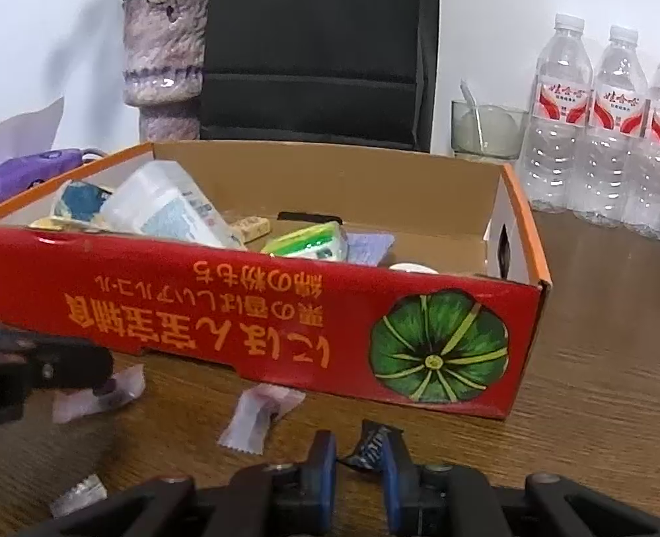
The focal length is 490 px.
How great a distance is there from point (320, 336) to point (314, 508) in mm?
128

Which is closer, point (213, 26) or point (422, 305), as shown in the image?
point (422, 305)

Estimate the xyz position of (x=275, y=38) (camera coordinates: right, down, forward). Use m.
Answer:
(-0.062, -0.255, 0.499)

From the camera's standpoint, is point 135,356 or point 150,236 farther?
point 135,356

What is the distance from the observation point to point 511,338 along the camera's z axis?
0.620 ft

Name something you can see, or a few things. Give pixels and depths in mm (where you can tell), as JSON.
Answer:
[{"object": "glass", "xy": [488, 131]}, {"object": "small dark wrapper", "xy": [372, 445]}, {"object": "red cardboard box", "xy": [223, 305], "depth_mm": 218}, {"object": "small clear wrapper", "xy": [78, 495]}, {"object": "dark disc", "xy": [102, 391]}, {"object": "pinkish-white wrapper", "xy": [261, 414], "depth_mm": 202}]

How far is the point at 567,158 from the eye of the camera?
485 millimetres

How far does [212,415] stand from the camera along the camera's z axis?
21.3 centimetres

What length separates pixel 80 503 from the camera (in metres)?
0.16

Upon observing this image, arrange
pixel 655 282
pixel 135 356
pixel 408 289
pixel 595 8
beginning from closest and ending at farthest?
pixel 408 289
pixel 135 356
pixel 655 282
pixel 595 8

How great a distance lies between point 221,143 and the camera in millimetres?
432

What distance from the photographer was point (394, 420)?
8.35 inches

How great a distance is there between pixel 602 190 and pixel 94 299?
50.3cm

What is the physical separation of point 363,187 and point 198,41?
1.077 ft

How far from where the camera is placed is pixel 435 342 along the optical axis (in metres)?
0.20

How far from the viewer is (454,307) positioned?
0.618ft

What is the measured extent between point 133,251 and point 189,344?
54mm

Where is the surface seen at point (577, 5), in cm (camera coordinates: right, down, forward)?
(27.4, -31.3, 45.5)
